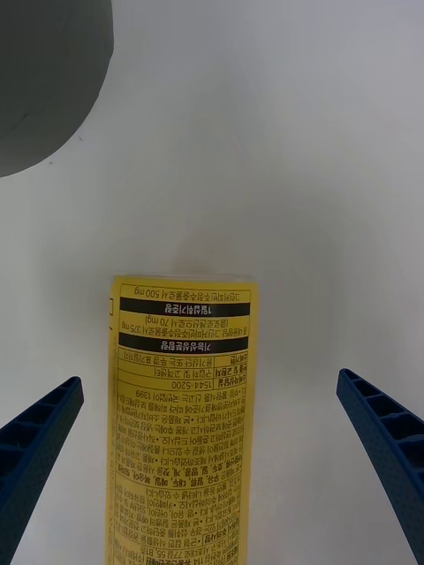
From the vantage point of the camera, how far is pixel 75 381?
134 millimetres

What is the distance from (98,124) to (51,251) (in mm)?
75

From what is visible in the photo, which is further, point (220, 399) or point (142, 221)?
point (142, 221)

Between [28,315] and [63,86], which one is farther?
[28,315]

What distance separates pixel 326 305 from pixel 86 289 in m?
0.128

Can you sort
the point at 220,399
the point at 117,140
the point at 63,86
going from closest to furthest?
the point at 220,399
the point at 63,86
the point at 117,140

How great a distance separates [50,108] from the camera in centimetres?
16.4

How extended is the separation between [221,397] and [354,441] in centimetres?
9.3

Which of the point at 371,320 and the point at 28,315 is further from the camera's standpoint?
the point at 28,315

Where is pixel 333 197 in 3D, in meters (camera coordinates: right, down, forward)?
(0.062, -0.044, 0.172)

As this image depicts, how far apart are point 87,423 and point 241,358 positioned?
0.113m

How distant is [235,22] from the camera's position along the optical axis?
17.6cm

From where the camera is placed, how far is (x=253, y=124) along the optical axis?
177 millimetres

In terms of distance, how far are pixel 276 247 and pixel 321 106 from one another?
0.242 ft

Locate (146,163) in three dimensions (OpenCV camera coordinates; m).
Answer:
(-0.033, -0.065, 0.185)

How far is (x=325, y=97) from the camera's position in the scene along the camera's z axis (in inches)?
6.75

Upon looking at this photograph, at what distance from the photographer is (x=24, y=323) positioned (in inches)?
7.78

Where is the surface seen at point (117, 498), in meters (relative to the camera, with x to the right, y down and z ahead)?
(-0.035, 0.083, 0.133)

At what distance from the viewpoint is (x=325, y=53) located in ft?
0.560

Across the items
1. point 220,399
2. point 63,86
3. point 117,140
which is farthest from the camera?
point 117,140

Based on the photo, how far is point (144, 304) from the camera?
0.123m

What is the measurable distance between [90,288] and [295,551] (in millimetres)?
178

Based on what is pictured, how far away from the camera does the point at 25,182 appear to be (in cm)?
19.5
